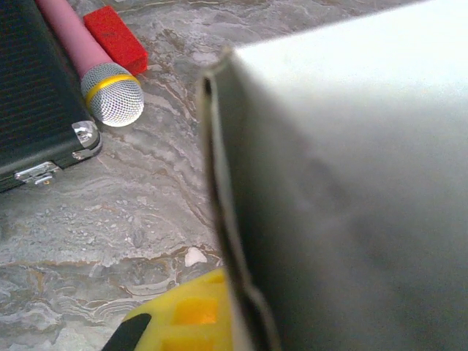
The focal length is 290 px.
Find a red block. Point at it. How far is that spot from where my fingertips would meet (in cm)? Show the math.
Where the fingertips would meet: at (241, 283), depth ≈ 9.3 cm
Red block: at (116, 38), depth ≈ 27.1 cm
Forward = object depth - fingertip depth = 27.1 - 9.3 = 17.8 cm
Right of the fingertips ≈ -11.7 cm
Down from the fingertips ≈ -16.6 cm
Straight-line distance = √(forward² + right² + down²) = √(17.8² + (-11.7)² + (-16.6)²) = 27.0 cm
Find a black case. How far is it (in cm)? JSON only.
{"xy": [36, 95], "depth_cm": 20.8}
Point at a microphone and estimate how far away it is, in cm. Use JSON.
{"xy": [111, 93], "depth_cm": 24.1}
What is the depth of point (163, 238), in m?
0.279
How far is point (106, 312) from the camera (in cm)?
25.3
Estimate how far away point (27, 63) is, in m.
0.209
